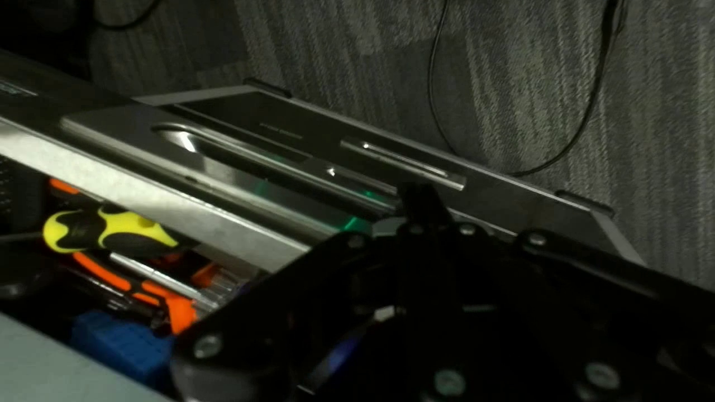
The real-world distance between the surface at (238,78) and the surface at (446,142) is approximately 58.1 cm.
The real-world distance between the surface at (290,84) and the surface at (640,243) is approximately 91.4 cm.
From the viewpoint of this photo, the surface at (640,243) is 91.8 cm away.
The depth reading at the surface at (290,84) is 106.5 cm.
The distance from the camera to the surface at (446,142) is 98.4 cm.
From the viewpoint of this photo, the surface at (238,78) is 110.6 cm away.
